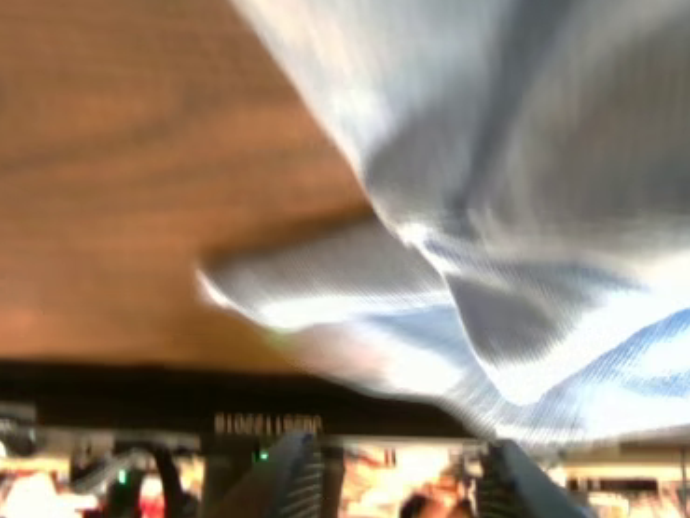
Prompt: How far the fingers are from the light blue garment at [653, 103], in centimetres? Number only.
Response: 6.5

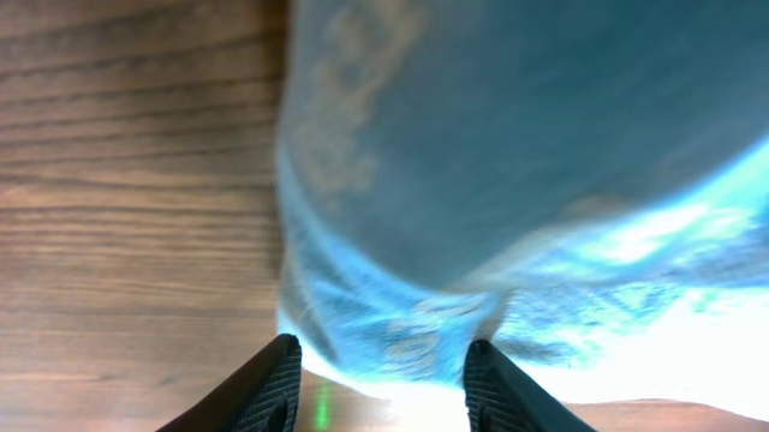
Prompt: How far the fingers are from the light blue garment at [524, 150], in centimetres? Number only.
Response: 5.8

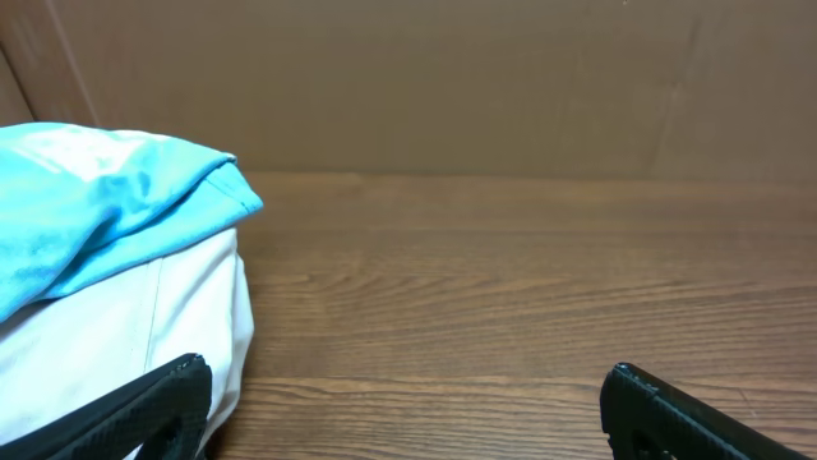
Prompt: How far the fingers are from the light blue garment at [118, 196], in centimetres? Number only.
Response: 25.9

